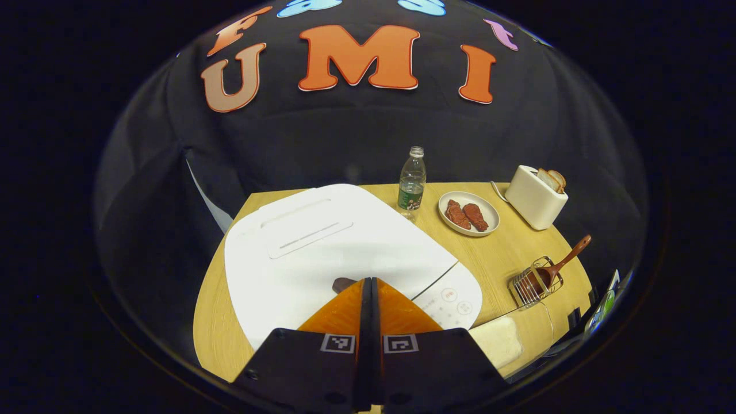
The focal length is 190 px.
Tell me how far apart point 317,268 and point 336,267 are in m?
0.020

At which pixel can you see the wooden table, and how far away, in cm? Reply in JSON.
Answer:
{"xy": [506, 253], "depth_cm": 36.7}

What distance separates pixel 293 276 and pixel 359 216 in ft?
0.378

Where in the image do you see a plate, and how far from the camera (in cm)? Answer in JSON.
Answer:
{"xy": [468, 214], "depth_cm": 48.3}

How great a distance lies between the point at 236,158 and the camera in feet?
2.061

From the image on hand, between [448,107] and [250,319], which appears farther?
[448,107]

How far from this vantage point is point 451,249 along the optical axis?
0.402 metres

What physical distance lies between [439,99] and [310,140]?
45.8 centimetres

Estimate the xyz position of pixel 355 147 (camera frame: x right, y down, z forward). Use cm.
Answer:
(-4.1, -23.7, 59.2)

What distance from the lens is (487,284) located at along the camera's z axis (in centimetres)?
30.4

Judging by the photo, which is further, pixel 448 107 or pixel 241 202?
pixel 241 202

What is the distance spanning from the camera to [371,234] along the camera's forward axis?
20.9 centimetres

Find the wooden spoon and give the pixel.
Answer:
[560, 265]

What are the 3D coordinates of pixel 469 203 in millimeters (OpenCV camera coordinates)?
(326, -18, 527)

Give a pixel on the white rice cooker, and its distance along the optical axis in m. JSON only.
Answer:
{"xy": [322, 247], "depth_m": 0.196}

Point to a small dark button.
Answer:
(343, 284)

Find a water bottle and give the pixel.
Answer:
(411, 184)

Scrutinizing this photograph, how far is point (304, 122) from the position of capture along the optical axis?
514mm

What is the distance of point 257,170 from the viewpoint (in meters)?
0.657

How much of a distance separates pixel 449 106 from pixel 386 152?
0.967ft

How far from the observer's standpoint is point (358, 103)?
476mm

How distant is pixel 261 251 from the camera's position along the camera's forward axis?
0.186 meters

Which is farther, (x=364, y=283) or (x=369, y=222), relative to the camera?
(x=369, y=222)
